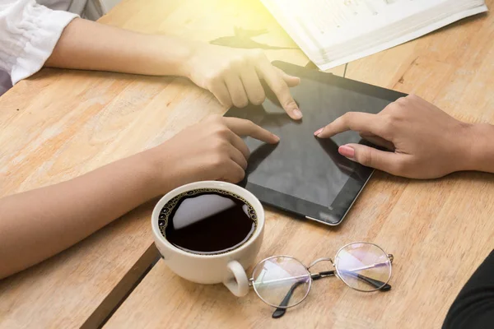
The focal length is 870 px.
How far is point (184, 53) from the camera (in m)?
1.11
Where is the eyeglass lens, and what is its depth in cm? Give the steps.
Location: (281, 281)
Opposite edges: (252, 275), (309, 286)
Size in pixels = sqrt((309 - 252)^2 + (286 - 275)^2) = 58 px
Physical size ≈ 5.7 cm
Distance from the camera = focal length * physical size / size in pixels = 870 * 5.7 / 58 = 85.5 cm
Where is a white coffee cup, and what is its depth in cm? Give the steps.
Location: (212, 262)
Opposite edges: (155, 206), (248, 279)
Size in pixels = sqrt((248 - 155)^2 + (279 - 206)^2) = 118 px
Physical size ≈ 11.0 cm
Distance from the camera = focal length * physical size / size in pixels = 870 * 11.0 / 118 = 81.1 cm
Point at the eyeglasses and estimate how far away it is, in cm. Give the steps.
Location: (299, 278)
Opposite edges: (249, 284), (391, 261)
Size in pixels = sqrt((391 - 249)^2 + (284 - 261)^2) = 144 px
Physical size ≈ 14.1 cm
Distance from the camera = focal length * physical size / size in pixels = 870 * 14.1 / 144 = 85.2 cm
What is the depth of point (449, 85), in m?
1.08
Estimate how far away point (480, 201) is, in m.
0.92
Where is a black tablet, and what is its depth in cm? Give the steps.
Location: (309, 155)
Opposite edges: (288, 210), (334, 76)
Size in pixels = sqrt((334 - 288)^2 + (210 - 76)^2) = 142 px
Physical size ≈ 15.8 cm
Distance from the camera = focal length * physical size / size in pixels = 870 * 15.8 / 142 = 96.8 cm
